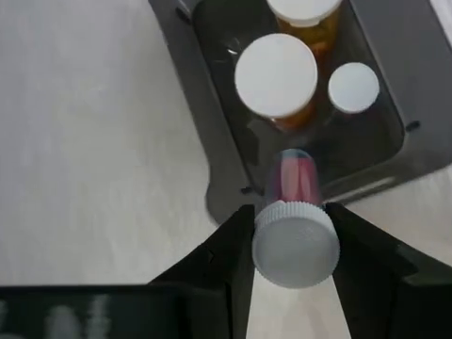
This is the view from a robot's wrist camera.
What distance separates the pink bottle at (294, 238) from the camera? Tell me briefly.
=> The camera is 8.5 centimeters from the pink bottle at (294, 238).
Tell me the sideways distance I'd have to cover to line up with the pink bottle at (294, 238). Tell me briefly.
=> 0.3 centimeters to the left, approximately.
